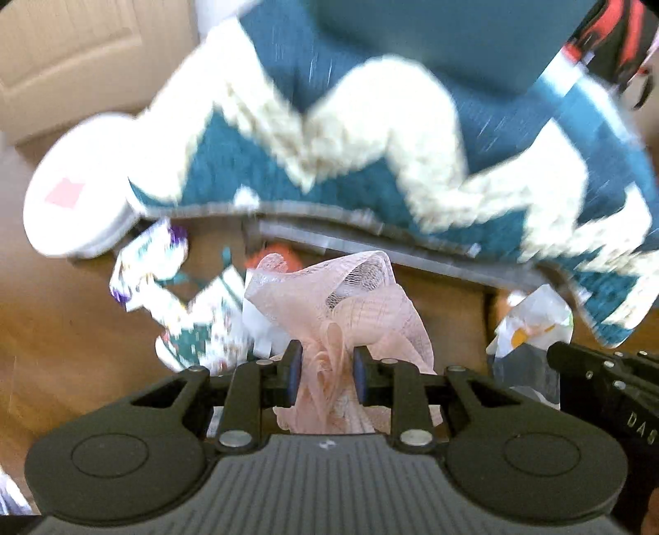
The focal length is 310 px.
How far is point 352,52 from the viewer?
0.191 m

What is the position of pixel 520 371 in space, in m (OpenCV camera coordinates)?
(0.136, 0.067, 0.179)

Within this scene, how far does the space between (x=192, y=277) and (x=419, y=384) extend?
0.504 metres

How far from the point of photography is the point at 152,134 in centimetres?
22.1

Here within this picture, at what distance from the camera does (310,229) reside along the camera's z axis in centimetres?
45.2

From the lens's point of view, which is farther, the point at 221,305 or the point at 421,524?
the point at 221,305

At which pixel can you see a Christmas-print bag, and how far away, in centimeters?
(202,333), 42.6 centimeters

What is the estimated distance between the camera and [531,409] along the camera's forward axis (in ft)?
0.197

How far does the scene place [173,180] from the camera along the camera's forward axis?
0.262 metres

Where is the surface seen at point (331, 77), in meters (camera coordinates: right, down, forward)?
(0.004, -0.140, 0.186)

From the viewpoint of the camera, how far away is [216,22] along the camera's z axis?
1.754 ft

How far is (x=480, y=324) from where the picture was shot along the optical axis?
0.551 metres

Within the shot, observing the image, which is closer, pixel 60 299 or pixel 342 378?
pixel 342 378

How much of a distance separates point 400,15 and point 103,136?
1.659 ft

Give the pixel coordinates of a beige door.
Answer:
(70, 54)

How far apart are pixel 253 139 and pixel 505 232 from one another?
271 millimetres

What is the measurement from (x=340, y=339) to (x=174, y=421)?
3.59 inches

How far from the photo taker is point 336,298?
163 mm

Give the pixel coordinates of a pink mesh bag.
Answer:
(354, 296)
